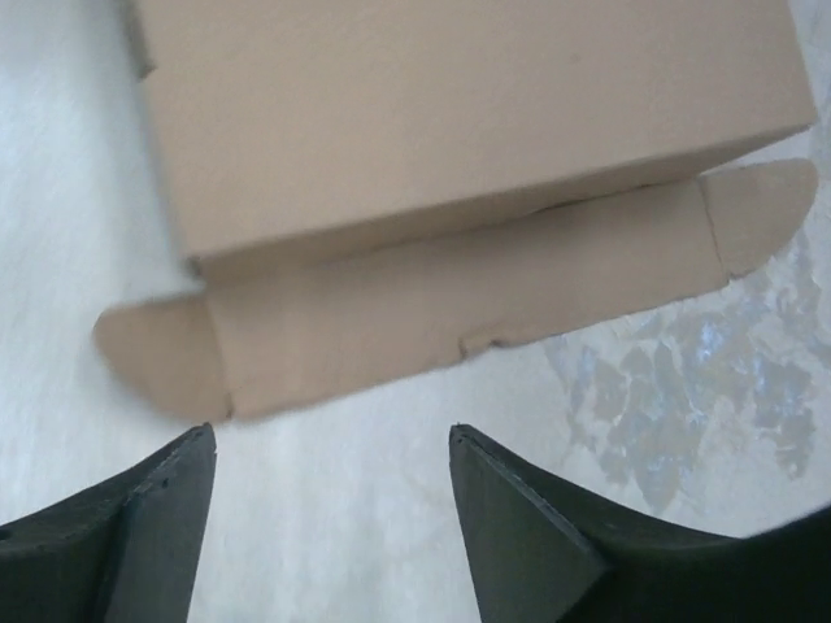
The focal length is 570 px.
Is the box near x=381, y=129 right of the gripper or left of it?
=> right
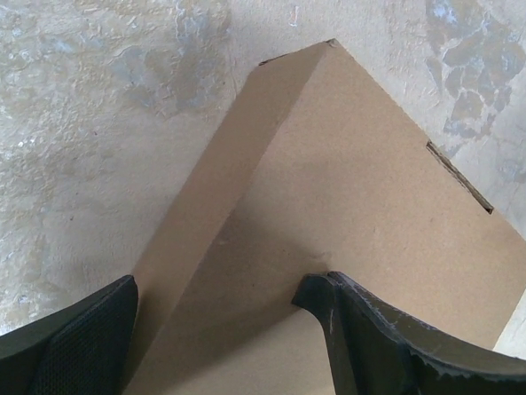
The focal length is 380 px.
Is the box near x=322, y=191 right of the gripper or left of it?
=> right
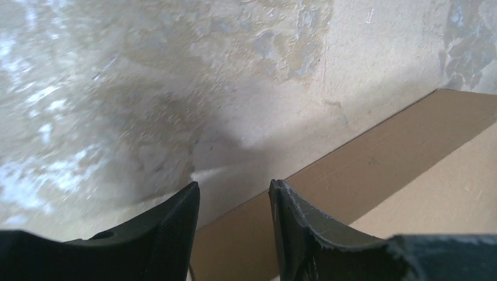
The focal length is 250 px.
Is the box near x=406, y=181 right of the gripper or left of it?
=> right
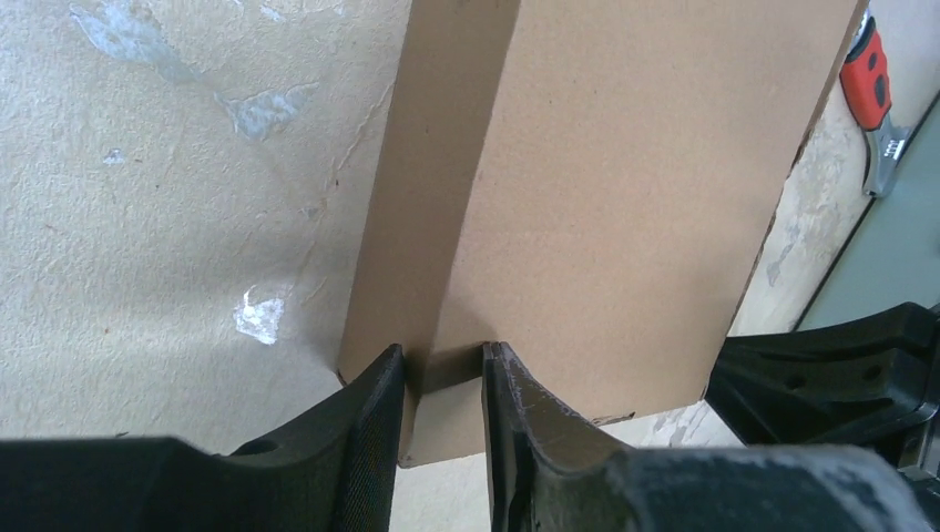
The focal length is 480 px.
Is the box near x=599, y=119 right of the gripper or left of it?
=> right
